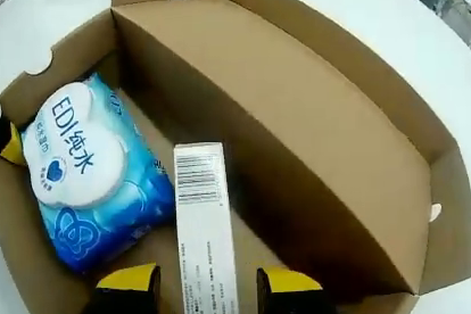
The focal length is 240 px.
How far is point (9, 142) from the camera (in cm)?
14.6
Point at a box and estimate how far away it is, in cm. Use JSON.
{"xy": [274, 99], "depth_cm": 12.5}
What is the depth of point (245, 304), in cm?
15.3
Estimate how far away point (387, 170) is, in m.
0.121
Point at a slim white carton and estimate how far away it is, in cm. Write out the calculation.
Position in the image: (206, 247)
Edge pixels: (179, 252), (234, 247)
Size in pixels = sqrt((234 - 179)**2 + (252 - 247)**2) = 55 px
Physical size ~ 2.7 cm
Depth = focal length * physical size / size in pixels = 240 * 2.7 / 55 = 11.8 cm
